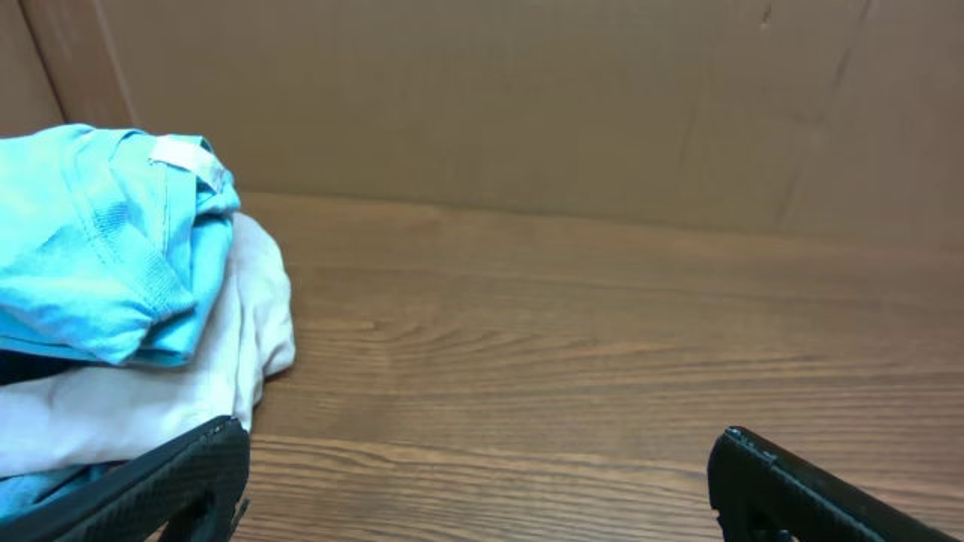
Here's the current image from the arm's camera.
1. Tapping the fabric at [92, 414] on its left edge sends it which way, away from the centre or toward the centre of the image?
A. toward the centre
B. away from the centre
A
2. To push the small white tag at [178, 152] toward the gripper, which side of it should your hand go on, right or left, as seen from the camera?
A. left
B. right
A
